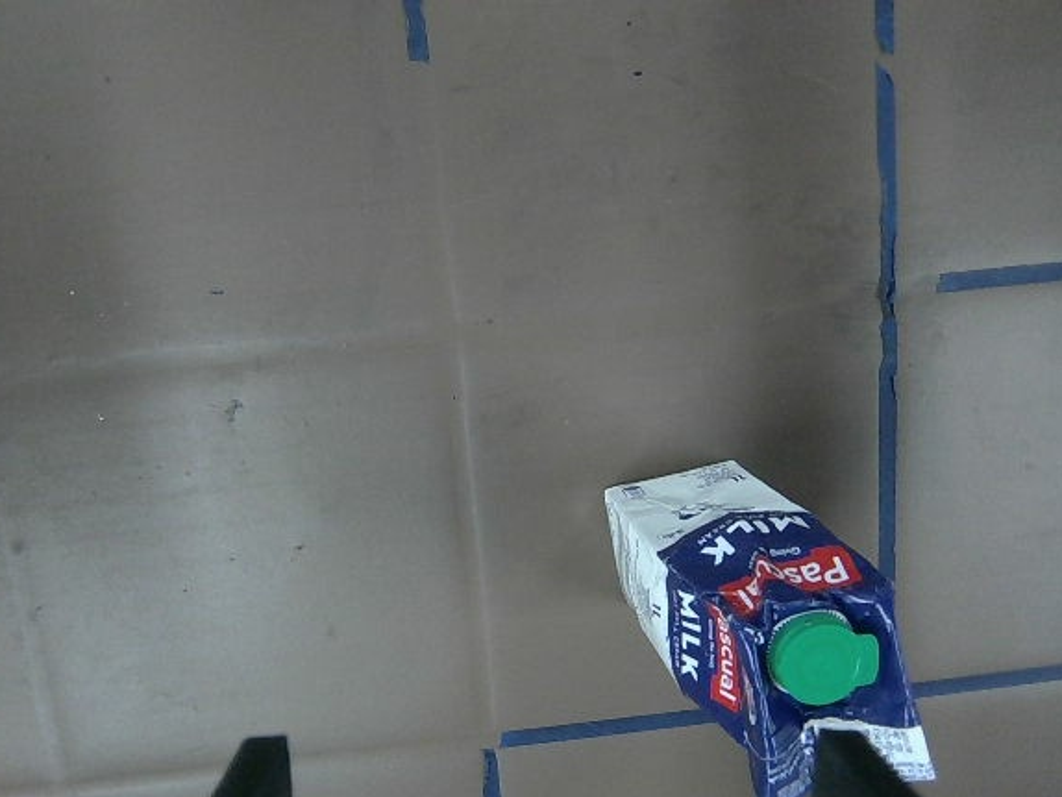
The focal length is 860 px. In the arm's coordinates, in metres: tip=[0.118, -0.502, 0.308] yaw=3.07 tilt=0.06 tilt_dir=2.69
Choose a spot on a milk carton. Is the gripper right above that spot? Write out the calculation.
Milk carton: pixel (703, 574)
Spot straight below the gripper: (475, 475)
Error right in the picture ≈ 0.084 m
Error up in the picture ≈ -0.019 m
Picture right, in the arm's axes = (cos(yaw), sin(yaw)) = (cos(3.07), sin(3.07)) = (-0.997, 0.072)
Picture up, in the arm's axes = (-sin(yaw), cos(yaw)) = (-0.072, -0.997)
Move = error right · picture right + error up · picture up = 0.084 · (-0.997, 0.072) + (-0.019) · (-0.072, -0.997) = (-0.082, 0.025) m
New position = tip + move = (0.118, -0.502) + (-0.082, 0.025) = (0.036, -0.477) m
Length of the move = √((-0.082)² + 0.025²) = 0.086 m
Lined up (within 0.02 m)? 0.086 ≥ 0.02, so no
